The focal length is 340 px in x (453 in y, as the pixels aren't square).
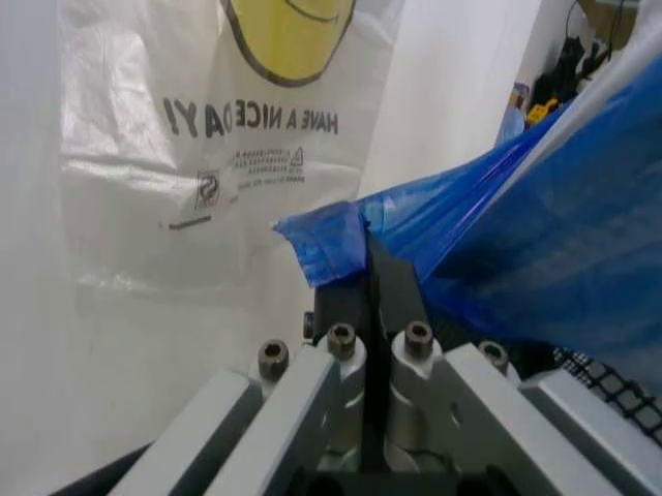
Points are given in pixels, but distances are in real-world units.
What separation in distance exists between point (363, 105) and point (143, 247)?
0.244 metres

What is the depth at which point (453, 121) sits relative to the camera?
0.518m

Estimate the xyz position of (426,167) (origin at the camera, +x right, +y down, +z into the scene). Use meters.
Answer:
(0.148, -0.091, 0.511)

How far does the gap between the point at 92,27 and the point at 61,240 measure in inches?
4.11

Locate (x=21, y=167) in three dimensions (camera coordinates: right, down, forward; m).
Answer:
(-0.180, -0.035, 0.196)

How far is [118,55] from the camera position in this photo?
198mm

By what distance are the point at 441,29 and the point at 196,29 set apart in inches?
12.63

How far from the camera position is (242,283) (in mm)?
347

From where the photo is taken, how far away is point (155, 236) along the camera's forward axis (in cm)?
24.2

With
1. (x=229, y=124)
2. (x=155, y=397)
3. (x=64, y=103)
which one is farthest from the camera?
(x=155, y=397)

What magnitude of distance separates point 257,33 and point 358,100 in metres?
0.155

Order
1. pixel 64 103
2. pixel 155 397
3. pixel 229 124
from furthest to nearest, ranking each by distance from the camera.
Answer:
pixel 155 397
pixel 229 124
pixel 64 103

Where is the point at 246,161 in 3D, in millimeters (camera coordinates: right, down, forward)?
(-71, -56, 291)

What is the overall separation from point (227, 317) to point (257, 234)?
74mm

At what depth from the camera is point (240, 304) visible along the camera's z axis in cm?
35.4

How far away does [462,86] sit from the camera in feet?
1.640

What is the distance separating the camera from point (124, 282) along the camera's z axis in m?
0.254

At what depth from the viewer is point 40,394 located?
24.9 cm

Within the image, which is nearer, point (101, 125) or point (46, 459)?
point (101, 125)

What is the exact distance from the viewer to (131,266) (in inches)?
9.82

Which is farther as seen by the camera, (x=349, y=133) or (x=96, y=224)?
(x=349, y=133)

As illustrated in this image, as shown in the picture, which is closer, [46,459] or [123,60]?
[123,60]

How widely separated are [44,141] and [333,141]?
23.9 cm
